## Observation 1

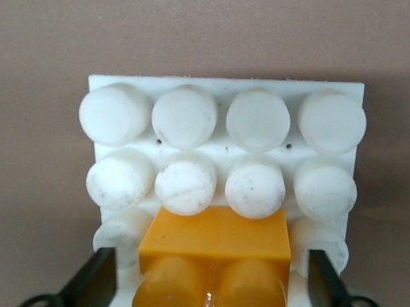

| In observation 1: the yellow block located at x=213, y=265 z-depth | 0.137 m. |
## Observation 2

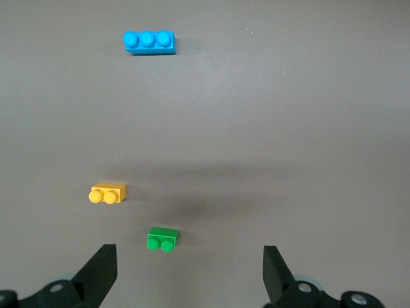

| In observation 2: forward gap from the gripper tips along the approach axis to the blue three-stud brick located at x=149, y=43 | 0.330 m. |
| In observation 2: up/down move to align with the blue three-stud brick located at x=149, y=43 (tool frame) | Up 0.250 m. |
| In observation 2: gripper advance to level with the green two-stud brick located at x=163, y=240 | 0.367 m. |
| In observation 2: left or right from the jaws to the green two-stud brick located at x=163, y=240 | Left. |
